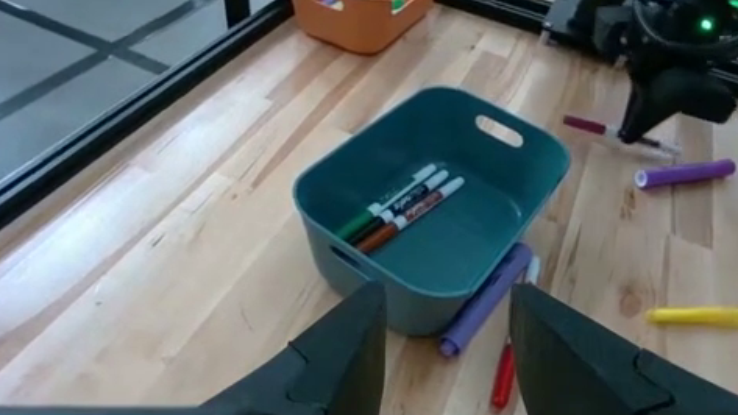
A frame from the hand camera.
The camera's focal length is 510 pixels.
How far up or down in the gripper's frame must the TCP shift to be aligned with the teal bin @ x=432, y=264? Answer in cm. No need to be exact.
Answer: The up/down move of the end effector in its own frame that lines it up with the teal bin @ x=432, y=264 is 12 centimetres down.
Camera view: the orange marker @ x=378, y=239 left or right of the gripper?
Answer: Should be left.
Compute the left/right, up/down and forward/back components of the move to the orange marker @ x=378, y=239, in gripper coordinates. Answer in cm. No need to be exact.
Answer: Go 4 centimetres to the left, 10 centimetres down and 29 centimetres forward.
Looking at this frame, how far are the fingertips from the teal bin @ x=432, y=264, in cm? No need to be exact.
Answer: About 30 centimetres from the teal bin @ x=432, y=264.
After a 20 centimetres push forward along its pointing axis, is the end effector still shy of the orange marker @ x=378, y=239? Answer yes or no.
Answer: yes
